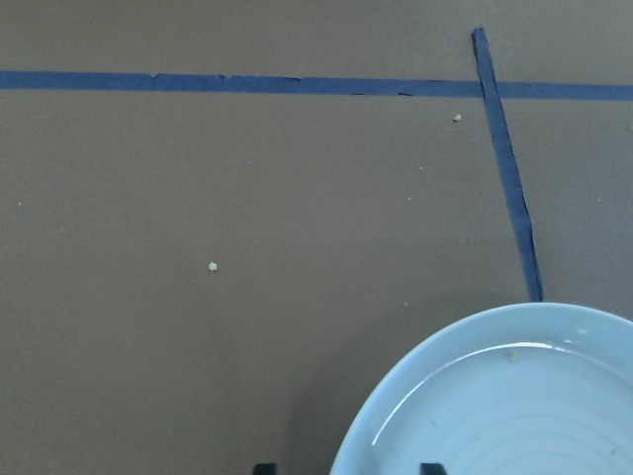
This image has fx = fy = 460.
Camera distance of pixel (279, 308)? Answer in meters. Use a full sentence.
The estimated depth of pixel (279, 308) from the camera is 0.189 meters.
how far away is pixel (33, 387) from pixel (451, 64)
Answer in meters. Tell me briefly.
Straight-line distance, pixel (451, 64) to pixel (33, 387): 0.240 meters.
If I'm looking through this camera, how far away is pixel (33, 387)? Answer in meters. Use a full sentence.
From the look of it, pixel (33, 387) is 0.168 meters from the camera.
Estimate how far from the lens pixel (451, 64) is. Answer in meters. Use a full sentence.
The distance from the camera to pixel (451, 64) comes out to 0.243 meters.
